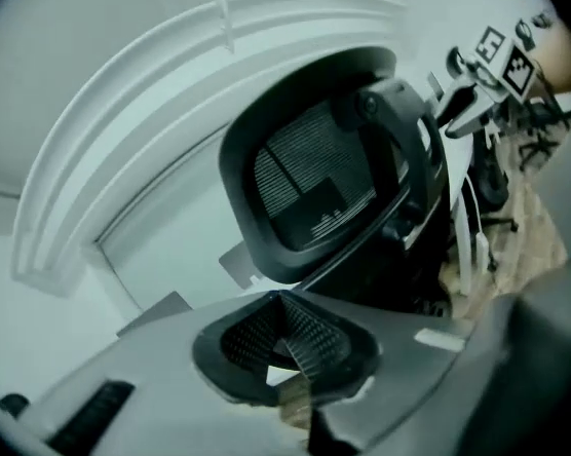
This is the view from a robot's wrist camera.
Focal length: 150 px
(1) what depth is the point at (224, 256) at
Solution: 80.6 centimeters
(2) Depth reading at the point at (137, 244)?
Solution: 92.9 centimeters
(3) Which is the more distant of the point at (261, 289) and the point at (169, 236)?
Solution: the point at (169, 236)
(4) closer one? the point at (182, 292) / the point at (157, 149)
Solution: the point at (157, 149)
